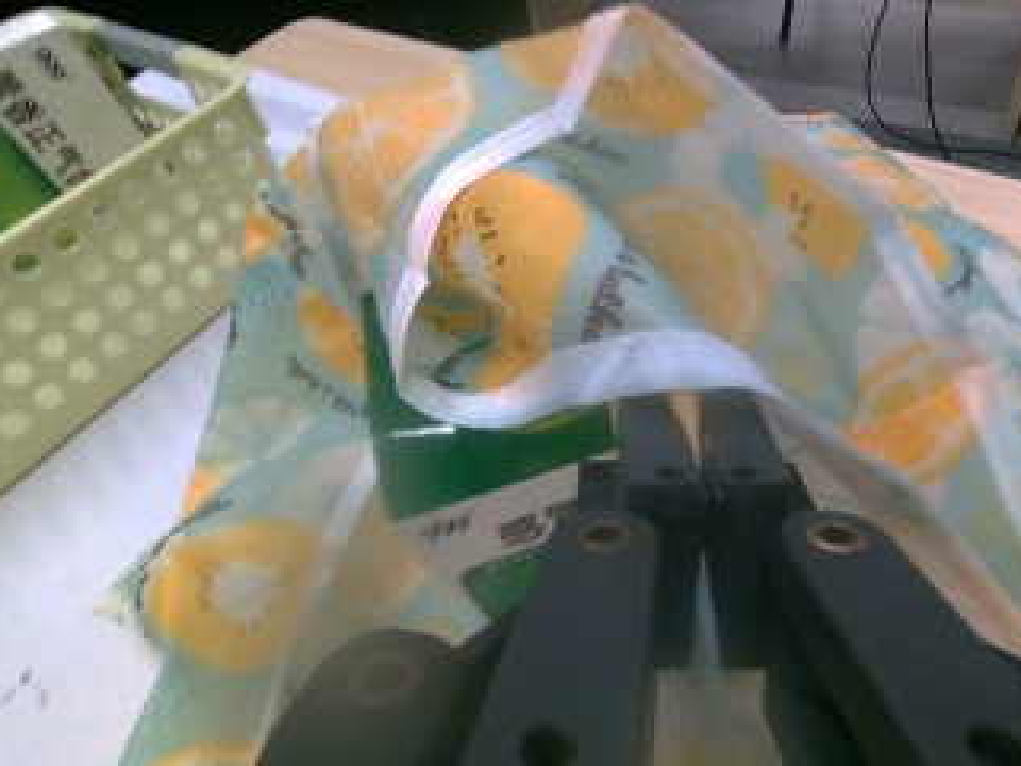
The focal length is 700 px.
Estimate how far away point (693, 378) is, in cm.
10.6
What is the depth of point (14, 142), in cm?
33.8
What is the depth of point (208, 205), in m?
0.296
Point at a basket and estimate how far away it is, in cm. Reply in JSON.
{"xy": [90, 288], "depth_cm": 27.0}
